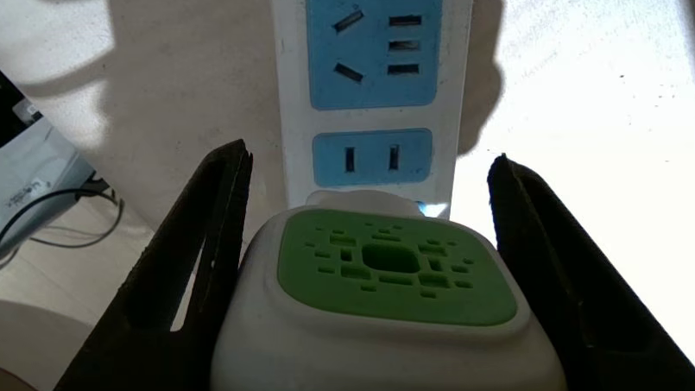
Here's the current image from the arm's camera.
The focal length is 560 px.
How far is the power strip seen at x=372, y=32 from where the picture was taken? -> The depth of the power strip seen at x=372, y=32 is 15.3 cm.
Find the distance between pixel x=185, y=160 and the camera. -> In this image, the depth of pixel x=185, y=160 is roughly 20.9 cm.
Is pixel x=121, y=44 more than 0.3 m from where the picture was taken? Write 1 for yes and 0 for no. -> 0
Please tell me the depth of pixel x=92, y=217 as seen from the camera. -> The camera is separated from pixel x=92, y=217 by 115.2 cm.
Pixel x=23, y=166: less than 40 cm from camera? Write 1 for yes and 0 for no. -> 0
